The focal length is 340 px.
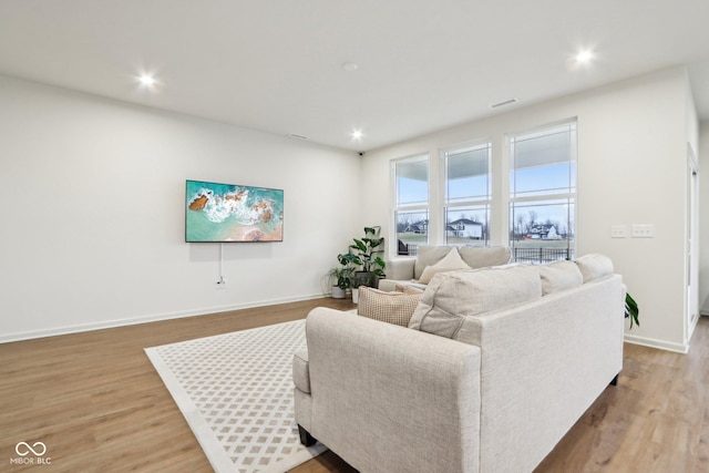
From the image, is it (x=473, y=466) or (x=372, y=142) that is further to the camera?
(x=372, y=142)

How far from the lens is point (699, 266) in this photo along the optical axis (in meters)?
4.46

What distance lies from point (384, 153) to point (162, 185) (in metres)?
3.41

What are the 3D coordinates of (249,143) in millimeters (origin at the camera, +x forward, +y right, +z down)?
(4965, -1509, -1341)

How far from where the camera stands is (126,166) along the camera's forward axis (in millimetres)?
4000

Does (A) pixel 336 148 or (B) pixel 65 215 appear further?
(A) pixel 336 148

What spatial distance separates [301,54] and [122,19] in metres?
1.30

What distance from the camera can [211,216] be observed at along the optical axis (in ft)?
14.8

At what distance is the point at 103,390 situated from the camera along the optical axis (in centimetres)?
235

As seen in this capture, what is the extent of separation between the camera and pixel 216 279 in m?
4.63

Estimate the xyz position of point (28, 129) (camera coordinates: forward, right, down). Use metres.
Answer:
(3.46, -3.28, -1.08)

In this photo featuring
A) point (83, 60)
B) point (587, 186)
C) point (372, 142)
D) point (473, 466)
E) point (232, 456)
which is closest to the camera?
point (473, 466)

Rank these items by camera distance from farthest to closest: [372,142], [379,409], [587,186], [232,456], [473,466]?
[372,142], [587,186], [232,456], [379,409], [473,466]

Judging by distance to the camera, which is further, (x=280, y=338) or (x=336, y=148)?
(x=336, y=148)

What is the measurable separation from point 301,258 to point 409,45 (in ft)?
11.7

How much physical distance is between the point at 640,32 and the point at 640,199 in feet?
4.90

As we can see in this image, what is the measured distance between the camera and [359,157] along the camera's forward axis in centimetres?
631

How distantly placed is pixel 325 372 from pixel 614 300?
1.97 metres

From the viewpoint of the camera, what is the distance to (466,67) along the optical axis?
3.14 meters

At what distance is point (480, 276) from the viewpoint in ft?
4.32

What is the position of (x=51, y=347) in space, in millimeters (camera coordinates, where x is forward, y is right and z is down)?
(3207, -2820, 1031)

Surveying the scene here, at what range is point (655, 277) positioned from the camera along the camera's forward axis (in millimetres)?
3229

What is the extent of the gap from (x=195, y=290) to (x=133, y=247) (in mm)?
894
